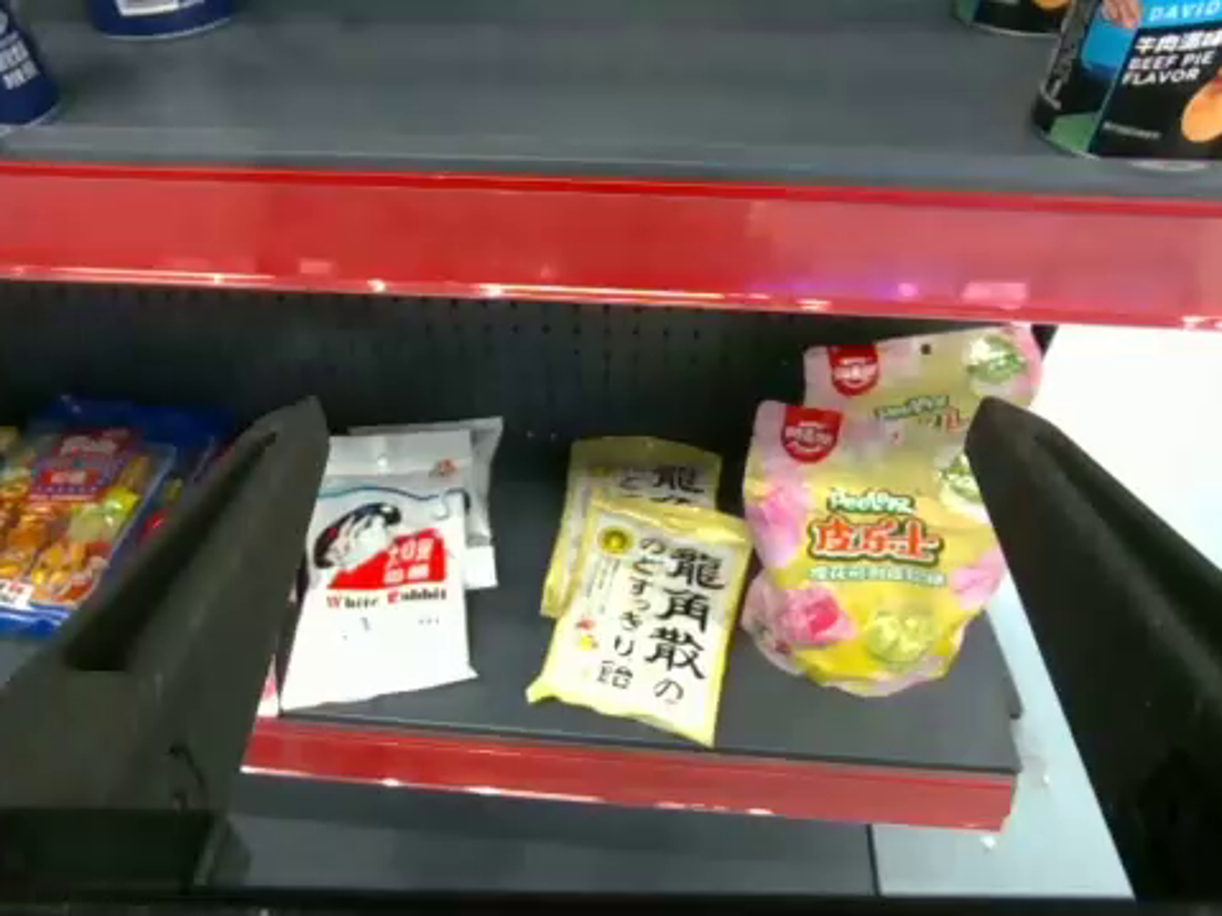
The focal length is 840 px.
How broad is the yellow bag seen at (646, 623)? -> Approx. 4.5 in
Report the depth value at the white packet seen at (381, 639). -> Approx. 23.9 in
